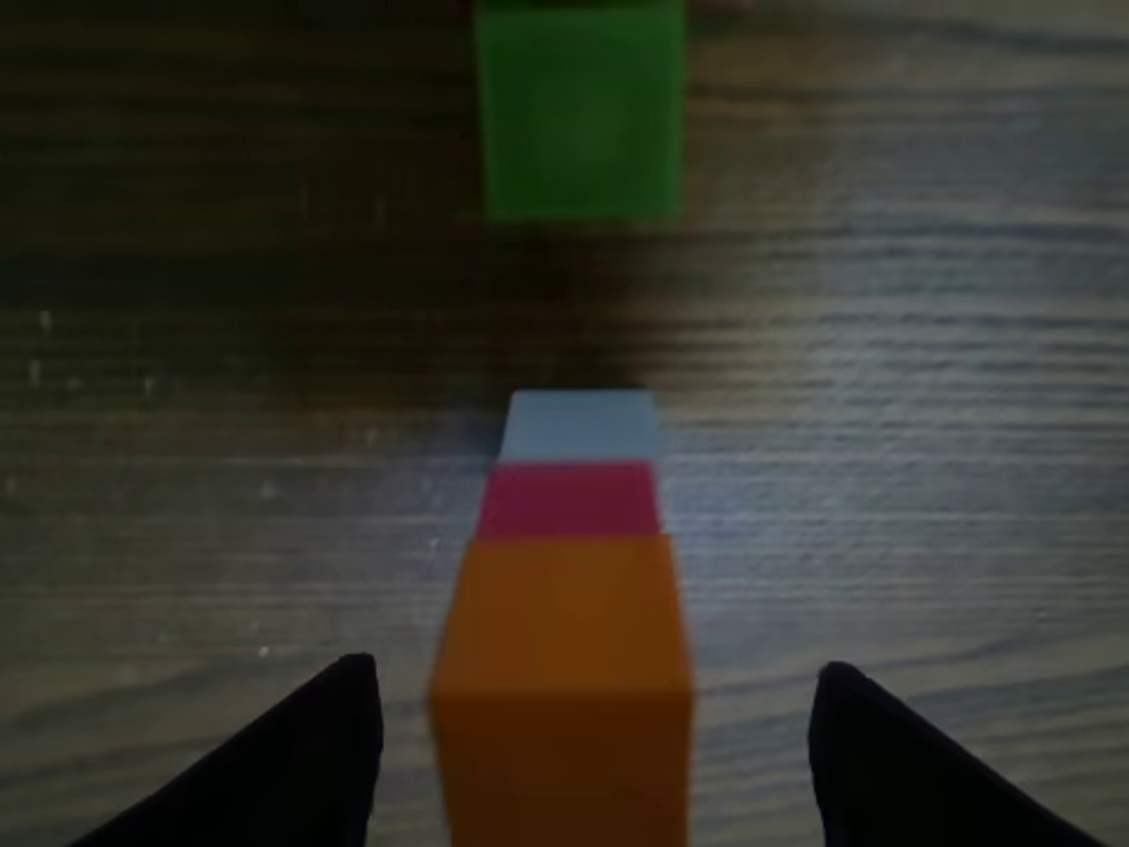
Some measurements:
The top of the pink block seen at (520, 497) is 0.045 m above the table.
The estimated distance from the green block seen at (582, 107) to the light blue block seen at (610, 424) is 0.052 m.
